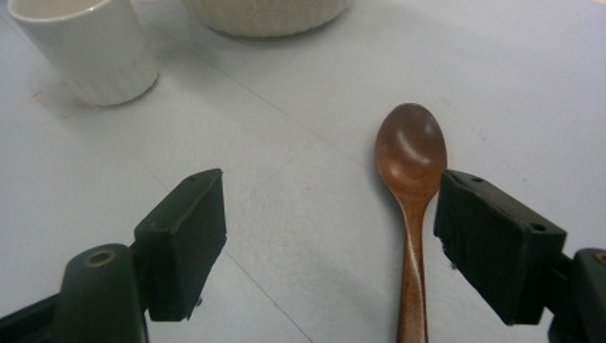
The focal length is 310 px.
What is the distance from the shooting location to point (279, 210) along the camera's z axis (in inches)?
6.97

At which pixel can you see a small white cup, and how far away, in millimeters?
(86,46), 184 millimeters

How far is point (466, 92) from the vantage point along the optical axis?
22.8 cm

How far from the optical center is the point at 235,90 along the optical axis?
0.234 meters

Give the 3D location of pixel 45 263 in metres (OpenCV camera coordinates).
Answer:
(-0.136, 0.049, 0.163)

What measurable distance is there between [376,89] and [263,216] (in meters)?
0.129

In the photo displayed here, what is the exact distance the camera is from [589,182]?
0.599 ft

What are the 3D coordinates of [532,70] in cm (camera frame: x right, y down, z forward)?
(17.9, -7.8, 24.0)

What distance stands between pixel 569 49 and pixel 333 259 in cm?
26.8

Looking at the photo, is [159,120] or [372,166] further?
[159,120]

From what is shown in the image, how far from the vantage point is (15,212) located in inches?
7.09

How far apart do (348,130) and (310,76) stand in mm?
61

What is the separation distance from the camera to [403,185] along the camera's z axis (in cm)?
17.1

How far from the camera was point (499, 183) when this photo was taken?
0.603 ft

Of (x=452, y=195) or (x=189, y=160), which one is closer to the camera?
(x=452, y=195)

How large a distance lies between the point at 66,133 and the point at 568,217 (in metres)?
0.318

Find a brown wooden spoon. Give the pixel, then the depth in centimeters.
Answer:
(412,186), 17.1 centimeters

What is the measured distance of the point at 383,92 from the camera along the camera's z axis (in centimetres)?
23.0
